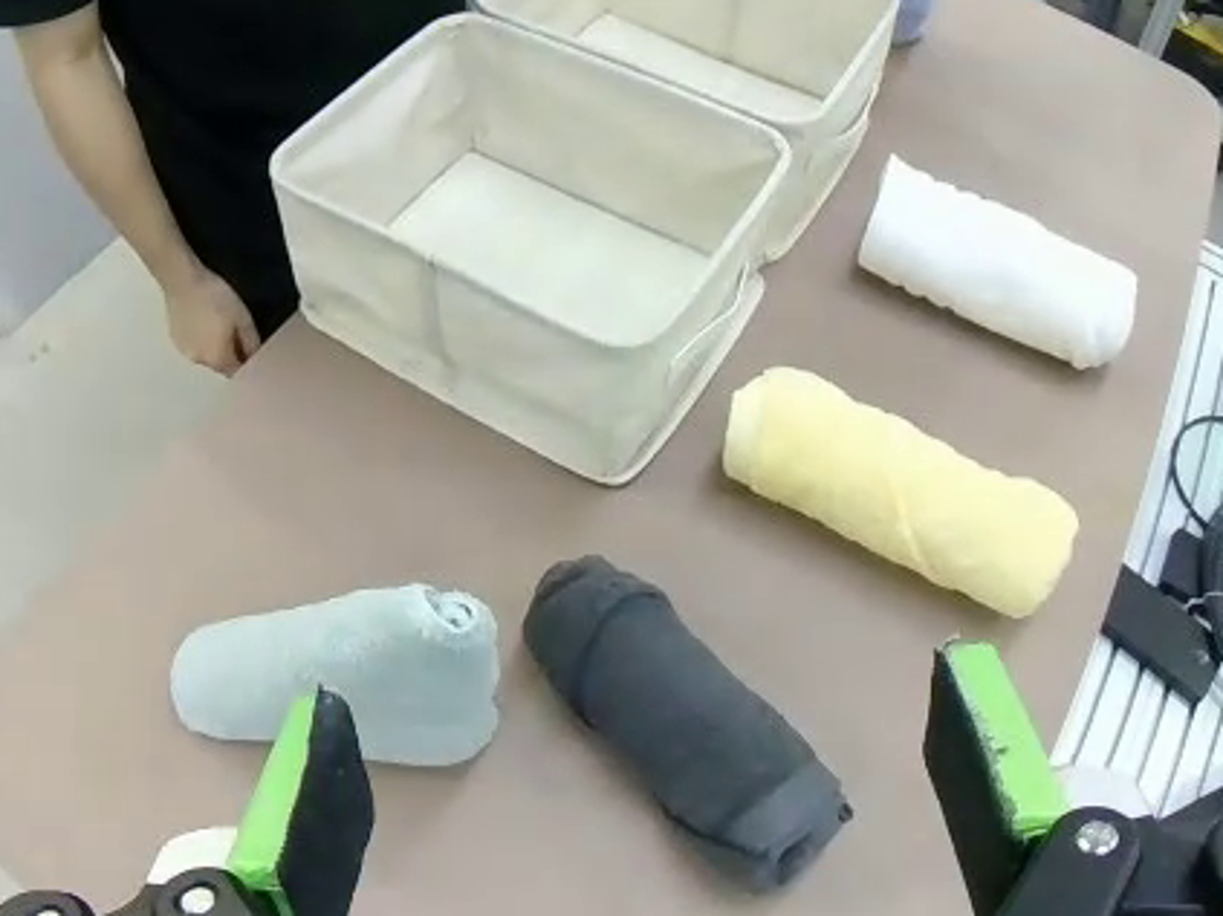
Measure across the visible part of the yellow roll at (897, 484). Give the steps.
Real span ~ 7.4 cm
Edges: (868, 546), (922, 434)
Apparent span = sqrt((922 - 868)**2 + (546 - 434)**2) = 124 px
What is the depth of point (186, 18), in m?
0.72
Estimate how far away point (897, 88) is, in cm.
89.7
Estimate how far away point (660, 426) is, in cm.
66.2
